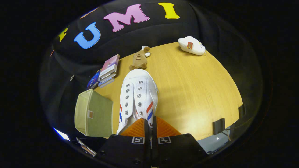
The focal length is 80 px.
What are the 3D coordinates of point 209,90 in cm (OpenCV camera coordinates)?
(26.0, 2.1, 27.1)

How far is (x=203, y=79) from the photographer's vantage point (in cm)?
31.0

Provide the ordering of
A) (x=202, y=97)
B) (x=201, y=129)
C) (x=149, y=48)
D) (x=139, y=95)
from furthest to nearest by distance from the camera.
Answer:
1. (x=149, y=48)
2. (x=202, y=97)
3. (x=201, y=129)
4. (x=139, y=95)

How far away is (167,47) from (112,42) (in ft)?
1.76

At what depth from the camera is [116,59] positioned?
0.55 metres

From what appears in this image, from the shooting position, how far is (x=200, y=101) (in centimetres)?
26.6

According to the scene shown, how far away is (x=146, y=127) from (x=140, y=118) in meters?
0.03

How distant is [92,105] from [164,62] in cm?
49.0

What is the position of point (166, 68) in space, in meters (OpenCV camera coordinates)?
(0.085, -0.125, 0.430)

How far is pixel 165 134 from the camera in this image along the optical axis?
0.259 feet

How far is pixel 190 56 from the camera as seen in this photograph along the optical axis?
1.373 feet

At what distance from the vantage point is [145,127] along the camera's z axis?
0.10 m

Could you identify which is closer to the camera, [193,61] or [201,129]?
[201,129]

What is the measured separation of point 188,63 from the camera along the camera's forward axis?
15.49 inches

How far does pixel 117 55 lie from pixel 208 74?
710mm

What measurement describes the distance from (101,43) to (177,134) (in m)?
0.91

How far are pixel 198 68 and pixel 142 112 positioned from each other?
1.270 feet

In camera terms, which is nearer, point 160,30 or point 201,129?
point 201,129

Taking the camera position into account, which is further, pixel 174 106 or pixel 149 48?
pixel 149 48

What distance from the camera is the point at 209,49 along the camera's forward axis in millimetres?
620

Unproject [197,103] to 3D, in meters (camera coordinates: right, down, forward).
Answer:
(0.189, 0.077, 0.269)

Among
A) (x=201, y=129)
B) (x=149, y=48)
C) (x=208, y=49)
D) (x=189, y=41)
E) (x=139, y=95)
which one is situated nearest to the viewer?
(x=139, y=95)

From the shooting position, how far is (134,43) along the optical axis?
0.63m
